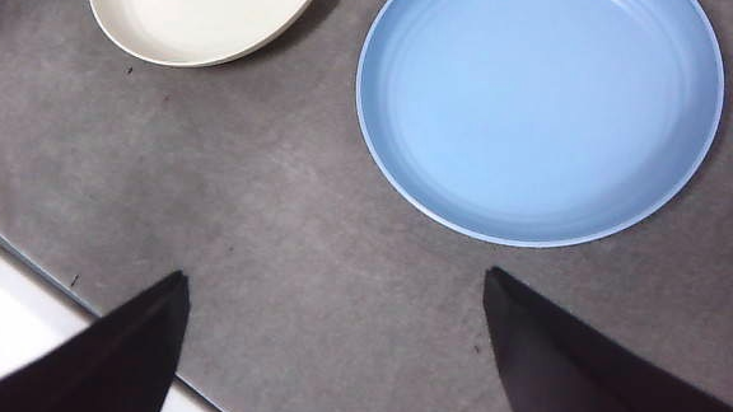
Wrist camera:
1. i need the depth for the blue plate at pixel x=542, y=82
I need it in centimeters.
34.8
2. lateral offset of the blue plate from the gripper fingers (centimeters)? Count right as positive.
12.5
